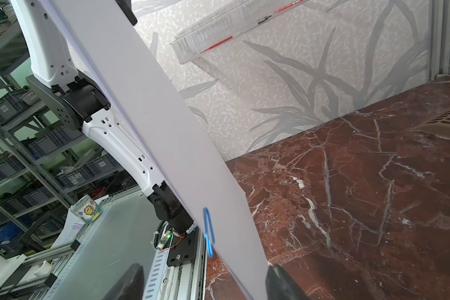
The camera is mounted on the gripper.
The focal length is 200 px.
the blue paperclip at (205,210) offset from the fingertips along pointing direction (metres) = 0.05
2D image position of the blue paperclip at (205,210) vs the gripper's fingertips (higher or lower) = higher
